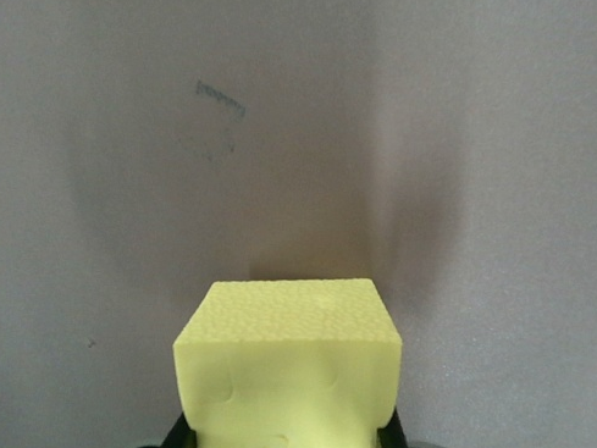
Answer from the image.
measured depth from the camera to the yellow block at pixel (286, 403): 12.3 centimeters.
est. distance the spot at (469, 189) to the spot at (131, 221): 12.9 centimeters.
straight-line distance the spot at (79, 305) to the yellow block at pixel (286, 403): 12.2 centimeters.
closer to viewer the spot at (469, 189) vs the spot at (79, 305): The spot at (469, 189).
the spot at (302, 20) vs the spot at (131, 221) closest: The spot at (302, 20).
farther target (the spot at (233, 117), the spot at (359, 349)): The spot at (233, 117).
